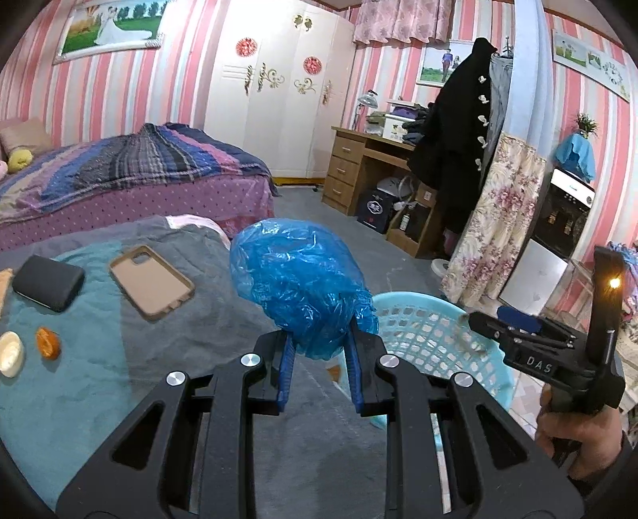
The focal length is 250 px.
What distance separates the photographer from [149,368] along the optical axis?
17.4 centimetres

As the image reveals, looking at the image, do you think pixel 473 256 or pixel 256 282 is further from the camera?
pixel 473 256

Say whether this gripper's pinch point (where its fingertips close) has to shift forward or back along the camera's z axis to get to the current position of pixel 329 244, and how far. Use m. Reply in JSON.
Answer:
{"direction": "back", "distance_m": 0.025}

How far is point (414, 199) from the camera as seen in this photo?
173.8 cm

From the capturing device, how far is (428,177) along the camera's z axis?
134.8cm

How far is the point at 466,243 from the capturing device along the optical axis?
3.539 feet

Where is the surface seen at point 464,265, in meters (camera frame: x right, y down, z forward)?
(0.735, 0.056, 1.088)

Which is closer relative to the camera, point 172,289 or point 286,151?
point 172,289

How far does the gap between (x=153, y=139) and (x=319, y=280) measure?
1.782 m

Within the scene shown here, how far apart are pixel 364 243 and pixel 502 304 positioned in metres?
1.102

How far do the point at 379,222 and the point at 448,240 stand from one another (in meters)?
0.578

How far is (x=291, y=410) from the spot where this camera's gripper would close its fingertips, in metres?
0.109

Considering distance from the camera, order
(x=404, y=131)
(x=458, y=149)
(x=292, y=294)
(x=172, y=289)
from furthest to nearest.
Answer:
(x=404, y=131) → (x=458, y=149) → (x=172, y=289) → (x=292, y=294)

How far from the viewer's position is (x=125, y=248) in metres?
0.300

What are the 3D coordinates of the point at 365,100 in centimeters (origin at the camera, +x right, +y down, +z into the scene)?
(42.3, -137.8, 188.6)

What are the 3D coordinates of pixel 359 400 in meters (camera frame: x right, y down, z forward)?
(0.012, 0.043, 0.064)

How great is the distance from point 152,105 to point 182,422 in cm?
287.9

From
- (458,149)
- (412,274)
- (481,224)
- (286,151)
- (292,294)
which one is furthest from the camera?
(286,151)

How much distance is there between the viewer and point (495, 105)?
92.1 centimetres

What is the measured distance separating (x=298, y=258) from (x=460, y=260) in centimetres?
125.2

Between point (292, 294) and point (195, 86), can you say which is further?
point (195, 86)

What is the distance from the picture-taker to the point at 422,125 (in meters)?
1.331

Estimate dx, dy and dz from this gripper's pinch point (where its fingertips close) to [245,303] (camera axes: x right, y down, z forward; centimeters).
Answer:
(-8.4, 2.2, 13.9)

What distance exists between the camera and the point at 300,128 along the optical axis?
2.362m

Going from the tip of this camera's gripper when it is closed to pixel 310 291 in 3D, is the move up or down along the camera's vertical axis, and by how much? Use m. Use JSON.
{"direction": "up", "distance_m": 0.021}

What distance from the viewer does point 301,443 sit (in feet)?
0.500

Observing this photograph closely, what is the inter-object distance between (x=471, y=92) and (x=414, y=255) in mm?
1173
